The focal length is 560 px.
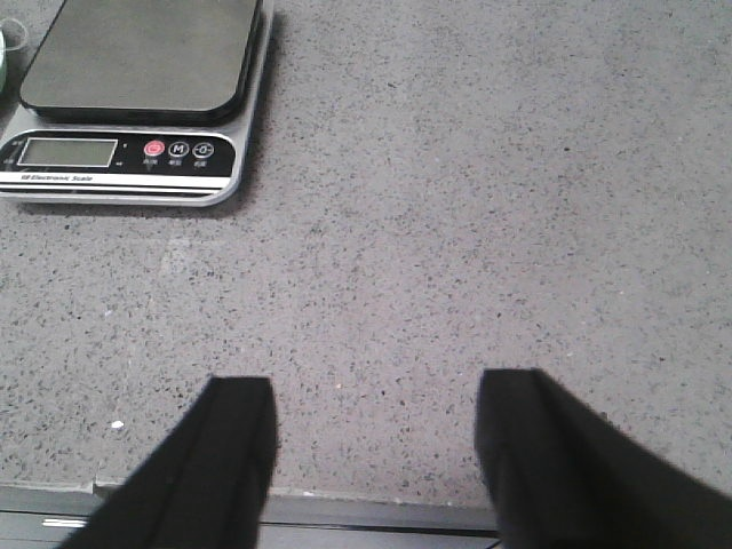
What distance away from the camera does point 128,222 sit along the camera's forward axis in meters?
0.333

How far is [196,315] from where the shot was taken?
0.978ft

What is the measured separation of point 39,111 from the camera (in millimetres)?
340

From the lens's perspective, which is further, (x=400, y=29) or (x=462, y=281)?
(x=400, y=29)

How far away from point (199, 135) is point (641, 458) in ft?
1.011

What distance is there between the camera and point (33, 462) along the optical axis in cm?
25.8

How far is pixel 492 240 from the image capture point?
32.2 centimetres

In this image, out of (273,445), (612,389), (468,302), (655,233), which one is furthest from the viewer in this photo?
(655,233)

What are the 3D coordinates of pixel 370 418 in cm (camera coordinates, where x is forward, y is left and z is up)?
(26.7, -0.4, -7.4)

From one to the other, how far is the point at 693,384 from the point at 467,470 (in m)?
0.120

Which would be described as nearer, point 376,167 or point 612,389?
point 612,389

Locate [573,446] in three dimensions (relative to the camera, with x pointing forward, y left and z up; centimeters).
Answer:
(9.6, -3.6, -3.1)

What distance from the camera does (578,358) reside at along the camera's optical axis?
282 mm

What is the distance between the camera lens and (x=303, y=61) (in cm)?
41.2

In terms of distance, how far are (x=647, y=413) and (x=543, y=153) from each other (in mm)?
168

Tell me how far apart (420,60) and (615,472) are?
1.223 feet

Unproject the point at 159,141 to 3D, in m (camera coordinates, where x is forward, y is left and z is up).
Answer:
(0.338, 0.121, 0.072)

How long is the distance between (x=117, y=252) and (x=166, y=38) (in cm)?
14.9

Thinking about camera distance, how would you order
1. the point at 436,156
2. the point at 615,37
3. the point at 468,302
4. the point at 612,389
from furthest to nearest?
the point at 615,37 > the point at 436,156 > the point at 468,302 > the point at 612,389

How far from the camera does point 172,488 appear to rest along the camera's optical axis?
8.5 cm

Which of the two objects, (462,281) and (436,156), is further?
(436,156)

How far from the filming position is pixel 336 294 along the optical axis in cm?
30.4

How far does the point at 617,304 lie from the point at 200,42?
0.297 meters
